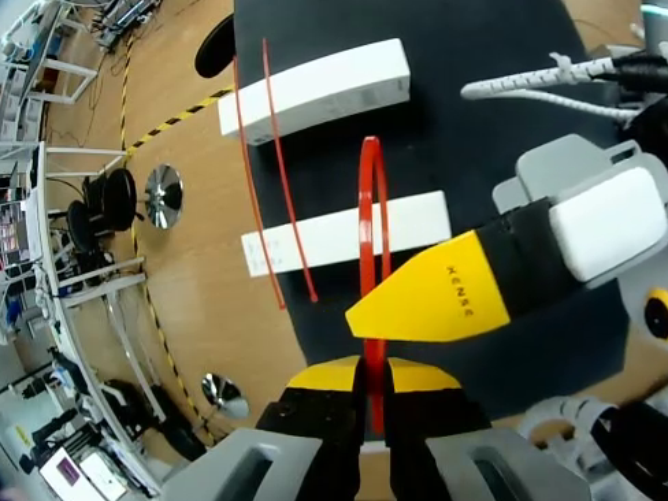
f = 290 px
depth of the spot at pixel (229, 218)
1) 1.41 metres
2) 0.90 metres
1) 1.41 metres
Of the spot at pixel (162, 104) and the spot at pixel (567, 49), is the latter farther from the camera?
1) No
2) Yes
1) No
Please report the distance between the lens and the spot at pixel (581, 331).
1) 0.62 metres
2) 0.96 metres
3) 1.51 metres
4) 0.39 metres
4) 0.39 metres
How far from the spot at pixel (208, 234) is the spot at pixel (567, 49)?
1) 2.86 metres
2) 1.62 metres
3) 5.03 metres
2) 1.62 metres
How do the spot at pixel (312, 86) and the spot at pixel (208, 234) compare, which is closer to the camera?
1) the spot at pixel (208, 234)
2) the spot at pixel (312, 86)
2) the spot at pixel (312, 86)
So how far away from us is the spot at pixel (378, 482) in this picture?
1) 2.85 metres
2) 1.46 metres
2) 1.46 metres
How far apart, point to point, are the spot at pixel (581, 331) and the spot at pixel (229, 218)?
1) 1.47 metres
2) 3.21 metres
1) 1.47 metres
